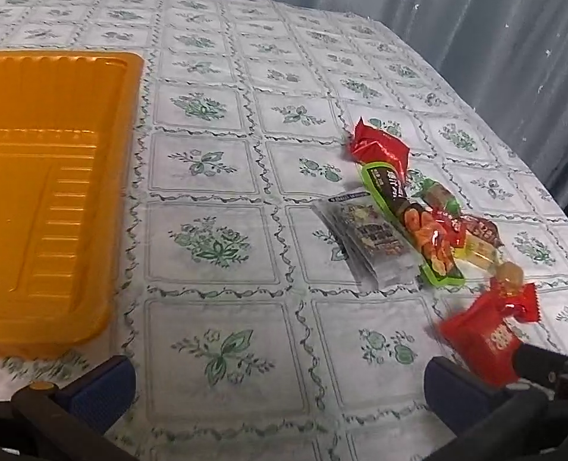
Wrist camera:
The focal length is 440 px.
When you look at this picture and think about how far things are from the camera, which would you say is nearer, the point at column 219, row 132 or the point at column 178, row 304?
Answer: point at column 178, row 304
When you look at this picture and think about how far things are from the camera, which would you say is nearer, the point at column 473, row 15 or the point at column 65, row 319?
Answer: point at column 65, row 319
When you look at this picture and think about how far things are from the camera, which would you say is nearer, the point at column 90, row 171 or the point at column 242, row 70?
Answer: point at column 90, row 171
